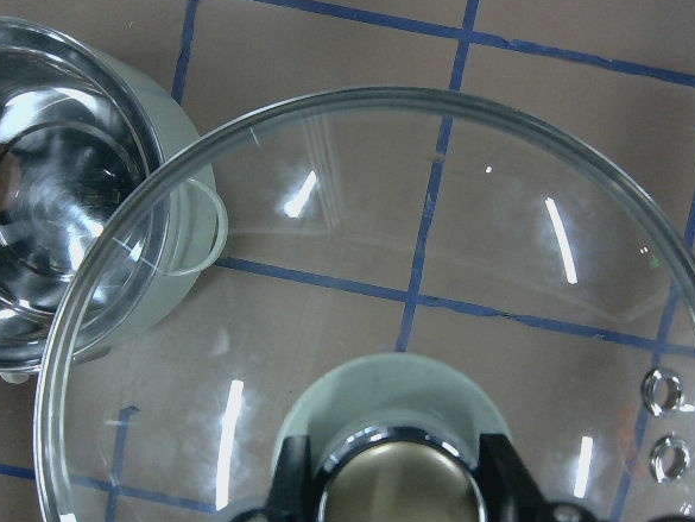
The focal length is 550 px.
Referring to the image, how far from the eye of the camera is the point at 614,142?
0.49m

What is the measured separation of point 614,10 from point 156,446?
0.57 m

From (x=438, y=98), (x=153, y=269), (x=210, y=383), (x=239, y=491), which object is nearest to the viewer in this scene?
(x=438, y=98)

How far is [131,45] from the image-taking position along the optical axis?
49.6cm

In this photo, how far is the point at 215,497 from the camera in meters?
0.52

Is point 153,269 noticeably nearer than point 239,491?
Yes

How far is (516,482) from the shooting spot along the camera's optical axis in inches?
5.00

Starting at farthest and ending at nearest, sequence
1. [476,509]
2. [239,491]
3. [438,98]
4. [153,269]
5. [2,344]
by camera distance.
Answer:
[239,491] → [2,344] → [153,269] → [438,98] → [476,509]

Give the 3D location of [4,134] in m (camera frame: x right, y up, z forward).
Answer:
(-0.283, 0.104, 0.457)

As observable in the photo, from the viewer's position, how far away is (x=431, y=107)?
186 mm

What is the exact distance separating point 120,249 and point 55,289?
1.035 ft

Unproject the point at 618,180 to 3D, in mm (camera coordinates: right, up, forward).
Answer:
(91, 27, 185)

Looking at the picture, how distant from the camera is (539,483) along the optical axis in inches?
19.19

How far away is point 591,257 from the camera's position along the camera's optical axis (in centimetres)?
45.2

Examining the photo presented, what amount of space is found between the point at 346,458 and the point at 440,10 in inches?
17.73

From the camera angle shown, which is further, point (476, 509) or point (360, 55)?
point (360, 55)

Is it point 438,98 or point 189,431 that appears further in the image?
point 189,431

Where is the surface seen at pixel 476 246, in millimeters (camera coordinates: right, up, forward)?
(114, 12, 484)

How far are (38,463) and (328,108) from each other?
163 mm

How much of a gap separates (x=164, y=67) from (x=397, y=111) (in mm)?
376

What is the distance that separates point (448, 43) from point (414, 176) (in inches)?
5.00

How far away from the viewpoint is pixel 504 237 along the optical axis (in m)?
0.46

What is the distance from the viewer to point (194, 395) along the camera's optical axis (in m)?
0.54
